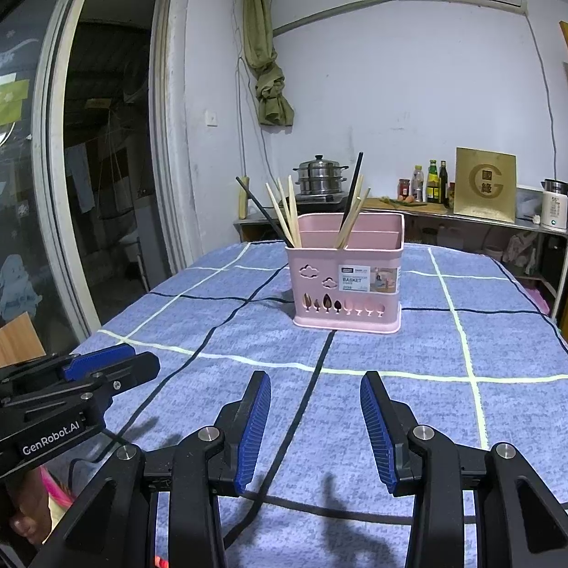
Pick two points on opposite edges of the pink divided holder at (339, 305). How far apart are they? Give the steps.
Real size ~ 13.7 cm
Edges: (289, 269), (399, 273)
Size in the image = sqrt((399 - 289)**2 + (273 - 269)**2) = 110 px
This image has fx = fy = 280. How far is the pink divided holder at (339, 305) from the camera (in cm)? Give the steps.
Distance from the camera = focal length * real size / size in the image = 280 * 13.7 / 110 = 34.9 cm
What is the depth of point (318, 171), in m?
1.367
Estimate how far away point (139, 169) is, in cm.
229.2
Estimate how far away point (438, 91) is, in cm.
116.6
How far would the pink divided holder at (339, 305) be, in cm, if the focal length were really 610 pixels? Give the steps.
Distance from the camera = focal length * real size / size in the image = 610 * 13.7 / 110 = 76.0 cm
